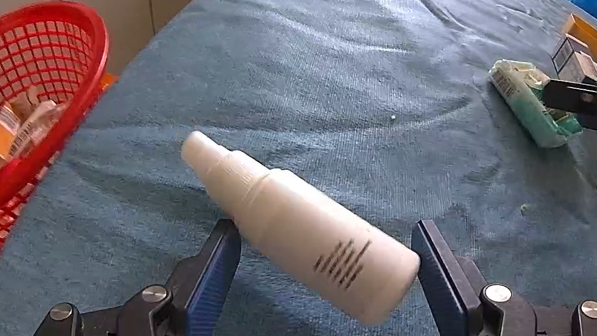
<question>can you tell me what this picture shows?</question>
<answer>a white bottle with dark printed text sits between two gripper fingers above a blue cloth, with a red basket on the left and some small packages on the right.</answer>
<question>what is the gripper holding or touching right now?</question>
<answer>it has a white plastic bottle between its fingers.</answer>
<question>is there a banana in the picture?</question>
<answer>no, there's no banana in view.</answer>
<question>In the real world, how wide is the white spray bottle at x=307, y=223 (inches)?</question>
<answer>Roughly 1 inch</answer>
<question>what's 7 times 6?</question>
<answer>7 times 6 is 42.</answer>
